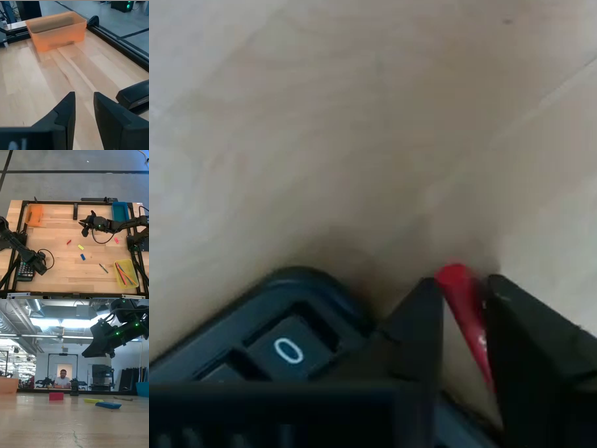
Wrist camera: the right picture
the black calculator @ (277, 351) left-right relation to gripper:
left
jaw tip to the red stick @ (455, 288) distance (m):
0.016
